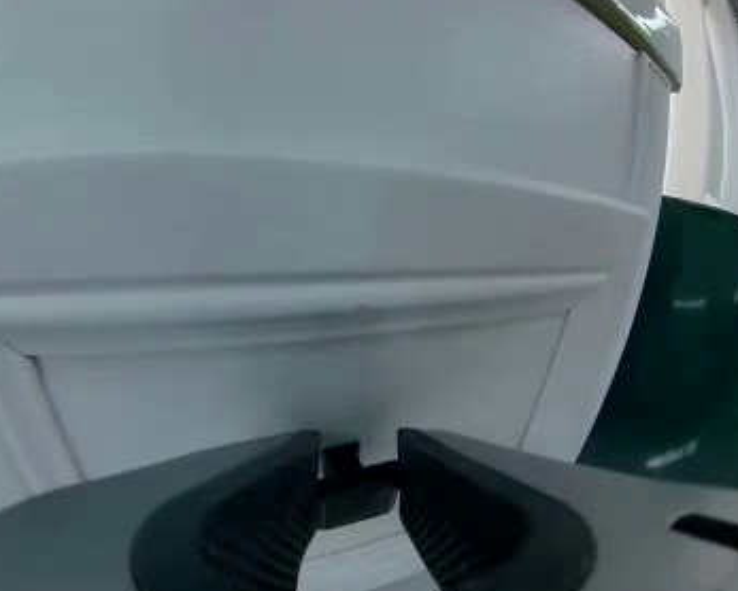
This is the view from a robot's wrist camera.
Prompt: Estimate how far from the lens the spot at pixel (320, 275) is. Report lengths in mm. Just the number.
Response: 87

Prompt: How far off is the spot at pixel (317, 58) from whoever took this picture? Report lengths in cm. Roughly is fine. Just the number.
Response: 7

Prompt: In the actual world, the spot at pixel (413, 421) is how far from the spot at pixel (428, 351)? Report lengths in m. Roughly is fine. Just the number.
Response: 0.03

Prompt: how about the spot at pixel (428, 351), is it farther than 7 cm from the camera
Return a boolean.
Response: true

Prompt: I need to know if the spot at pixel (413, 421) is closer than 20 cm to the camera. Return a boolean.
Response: true

